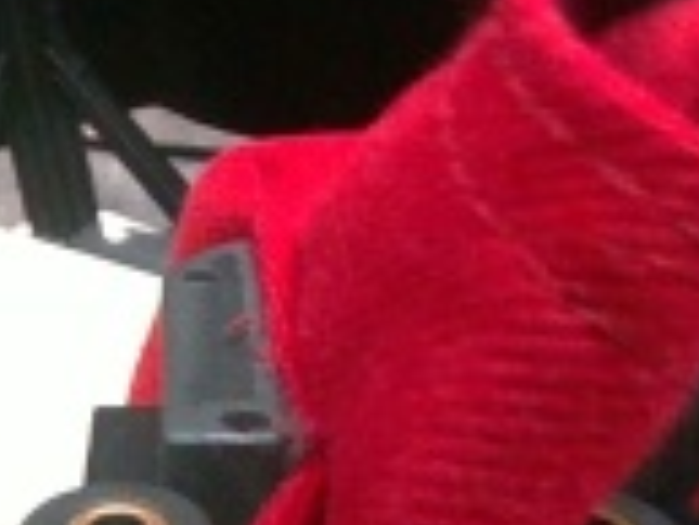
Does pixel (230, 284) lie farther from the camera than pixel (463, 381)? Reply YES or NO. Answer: YES
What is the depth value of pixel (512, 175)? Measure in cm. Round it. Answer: 7 centimeters
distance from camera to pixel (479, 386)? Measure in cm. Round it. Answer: 7 centimeters
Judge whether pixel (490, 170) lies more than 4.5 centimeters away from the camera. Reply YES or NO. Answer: YES
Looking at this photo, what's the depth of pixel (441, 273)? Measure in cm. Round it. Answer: 7 centimeters
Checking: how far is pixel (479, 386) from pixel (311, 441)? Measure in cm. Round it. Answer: 2 centimeters
